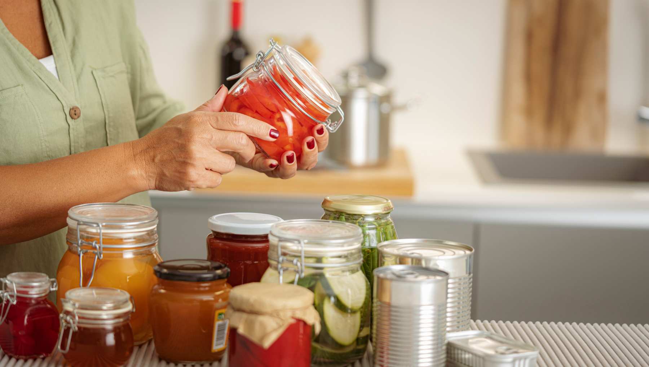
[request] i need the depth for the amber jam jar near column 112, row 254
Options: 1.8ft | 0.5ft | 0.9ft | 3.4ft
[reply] 3.4ft
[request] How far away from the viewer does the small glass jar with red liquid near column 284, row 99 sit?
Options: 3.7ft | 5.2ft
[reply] 3.7ft
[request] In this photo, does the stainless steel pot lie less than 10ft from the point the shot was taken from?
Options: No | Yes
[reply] Yes
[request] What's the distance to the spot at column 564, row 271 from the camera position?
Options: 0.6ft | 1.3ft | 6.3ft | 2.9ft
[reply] 6.3ft
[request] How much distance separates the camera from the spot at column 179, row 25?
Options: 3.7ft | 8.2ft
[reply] 8.2ft
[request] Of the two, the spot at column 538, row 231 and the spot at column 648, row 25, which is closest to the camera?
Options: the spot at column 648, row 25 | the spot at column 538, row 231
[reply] the spot at column 538, row 231
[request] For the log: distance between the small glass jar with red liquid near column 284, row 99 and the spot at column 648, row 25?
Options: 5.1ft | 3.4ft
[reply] 5.1ft
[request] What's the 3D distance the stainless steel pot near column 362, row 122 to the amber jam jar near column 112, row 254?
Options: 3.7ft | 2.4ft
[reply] 3.7ft
